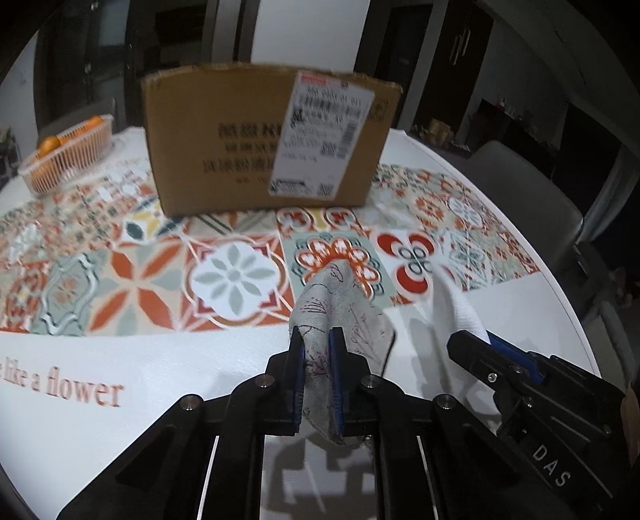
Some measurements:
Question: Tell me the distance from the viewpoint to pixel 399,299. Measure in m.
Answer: It's 0.204 metres away.

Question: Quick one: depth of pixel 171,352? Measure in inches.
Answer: Maybe 5.5 inches.

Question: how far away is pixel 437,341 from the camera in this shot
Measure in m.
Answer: Pixel 437,341 sits about 0.181 metres away.

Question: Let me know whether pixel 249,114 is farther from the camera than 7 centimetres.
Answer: Yes

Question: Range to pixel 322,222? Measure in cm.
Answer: 25.6 centimetres, roughly.

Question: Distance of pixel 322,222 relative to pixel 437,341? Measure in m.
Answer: Somewhere around 0.163 metres.

